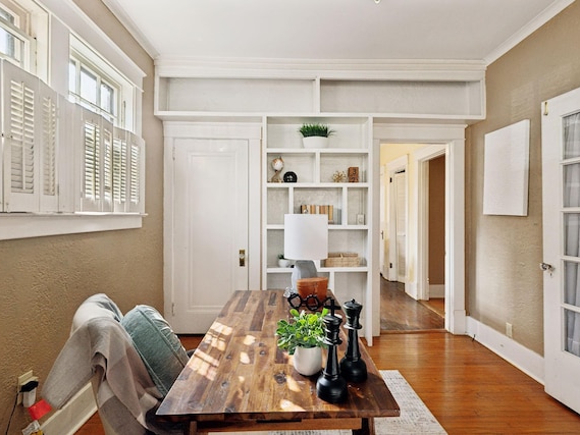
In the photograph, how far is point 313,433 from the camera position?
83.5 inches

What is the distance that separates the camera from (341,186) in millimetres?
3541

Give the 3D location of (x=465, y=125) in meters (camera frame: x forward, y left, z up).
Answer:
(3.77, -1.86, 0.98)

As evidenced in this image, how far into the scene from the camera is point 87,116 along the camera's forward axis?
6.99ft

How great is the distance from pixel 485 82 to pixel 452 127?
0.52 meters

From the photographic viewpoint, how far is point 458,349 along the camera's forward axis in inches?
131

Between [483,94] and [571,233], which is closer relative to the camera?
[571,233]

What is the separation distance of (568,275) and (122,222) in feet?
10.3

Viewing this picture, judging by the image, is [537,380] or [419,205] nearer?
[537,380]

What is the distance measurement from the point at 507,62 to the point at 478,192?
3.97 feet

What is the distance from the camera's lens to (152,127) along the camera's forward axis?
11.2 ft

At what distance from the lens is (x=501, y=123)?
3257 millimetres

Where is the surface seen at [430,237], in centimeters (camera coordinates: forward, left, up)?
(575, -228, -33)

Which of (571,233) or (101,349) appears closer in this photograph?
(101,349)

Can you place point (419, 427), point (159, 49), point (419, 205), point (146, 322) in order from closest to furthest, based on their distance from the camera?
1. point (146, 322)
2. point (419, 427)
3. point (159, 49)
4. point (419, 205)

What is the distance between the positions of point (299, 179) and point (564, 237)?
90.7 inches

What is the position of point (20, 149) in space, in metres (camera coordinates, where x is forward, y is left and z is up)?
(1.60, 1.17, 0.30)

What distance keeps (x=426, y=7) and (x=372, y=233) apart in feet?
6.45

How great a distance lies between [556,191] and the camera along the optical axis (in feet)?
7.97

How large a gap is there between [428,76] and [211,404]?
3.46m

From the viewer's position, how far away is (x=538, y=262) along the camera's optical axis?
274 cm

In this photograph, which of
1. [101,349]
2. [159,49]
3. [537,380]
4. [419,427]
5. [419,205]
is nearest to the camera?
[101,349]

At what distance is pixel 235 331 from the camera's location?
181 centimetres
